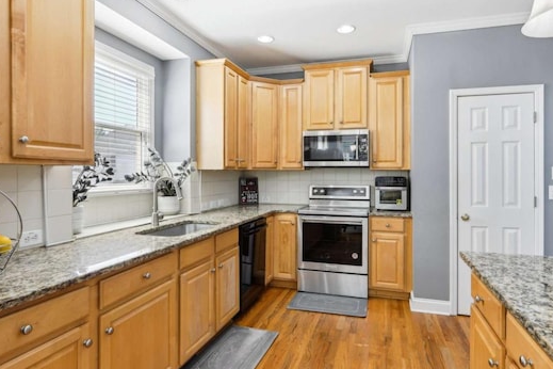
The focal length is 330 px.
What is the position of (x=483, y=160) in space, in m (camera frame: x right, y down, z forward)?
(1.84, -0.21, 2.93)

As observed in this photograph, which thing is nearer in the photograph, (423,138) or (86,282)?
(86,282)

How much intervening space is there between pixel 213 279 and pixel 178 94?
1.89 meters

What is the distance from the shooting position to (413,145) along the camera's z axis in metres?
3.15

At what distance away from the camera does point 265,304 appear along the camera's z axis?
11.0 feet

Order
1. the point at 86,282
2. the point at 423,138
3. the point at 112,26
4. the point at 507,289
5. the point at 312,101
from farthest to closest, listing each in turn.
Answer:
the point at 312,101, the point at 423,138, the point at 112,26, the point at 86,282, the point at 507,289

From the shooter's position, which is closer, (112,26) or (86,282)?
(86,282)

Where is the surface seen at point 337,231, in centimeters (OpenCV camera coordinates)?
(63, 49, 349)

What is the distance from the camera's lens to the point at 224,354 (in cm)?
243

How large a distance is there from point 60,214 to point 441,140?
9.96 feet

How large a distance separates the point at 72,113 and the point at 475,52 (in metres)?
3.18

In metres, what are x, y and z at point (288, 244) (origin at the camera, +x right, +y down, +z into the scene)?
(0.13, 0.66, 3.74)

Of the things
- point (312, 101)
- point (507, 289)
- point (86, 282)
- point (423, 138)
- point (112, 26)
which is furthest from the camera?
point (312, 101)

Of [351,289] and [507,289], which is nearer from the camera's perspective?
[507,289]

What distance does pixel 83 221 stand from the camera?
2.43 metres

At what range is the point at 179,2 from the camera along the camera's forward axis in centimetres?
264

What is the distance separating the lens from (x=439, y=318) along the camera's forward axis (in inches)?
119

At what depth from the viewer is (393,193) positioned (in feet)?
11.6

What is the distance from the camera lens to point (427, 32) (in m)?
3.02

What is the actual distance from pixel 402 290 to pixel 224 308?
1820 millimetres

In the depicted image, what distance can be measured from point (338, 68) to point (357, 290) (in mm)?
2421

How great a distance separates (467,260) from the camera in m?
1.60

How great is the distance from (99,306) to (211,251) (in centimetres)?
97
